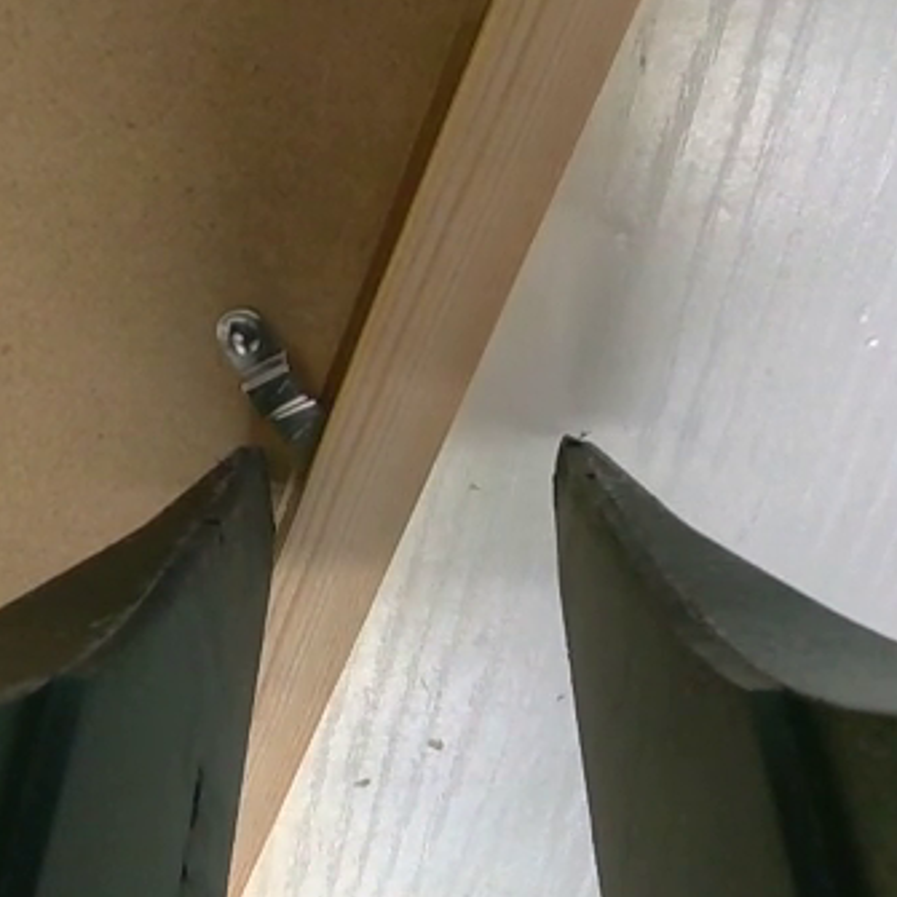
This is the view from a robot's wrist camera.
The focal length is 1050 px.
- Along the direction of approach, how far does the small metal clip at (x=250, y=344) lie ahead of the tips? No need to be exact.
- 12 millimeters
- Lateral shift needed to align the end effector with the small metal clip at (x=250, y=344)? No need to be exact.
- left: 23 millimeters
